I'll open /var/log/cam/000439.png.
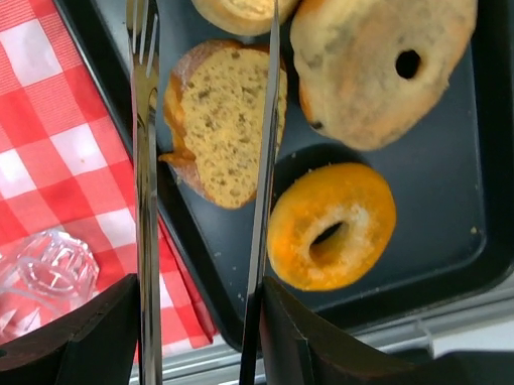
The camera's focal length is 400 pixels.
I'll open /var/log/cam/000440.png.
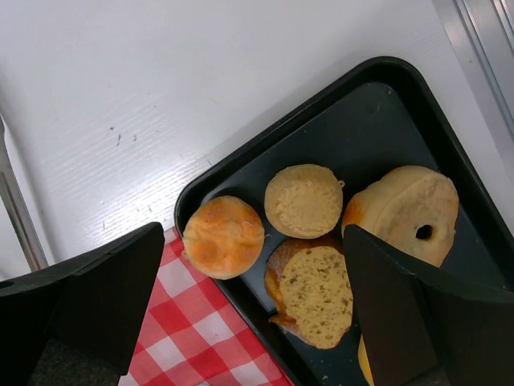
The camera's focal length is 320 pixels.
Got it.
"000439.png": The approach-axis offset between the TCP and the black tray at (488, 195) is 5.1 inches.
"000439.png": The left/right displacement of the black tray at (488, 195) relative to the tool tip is 8.2 inches to the right.
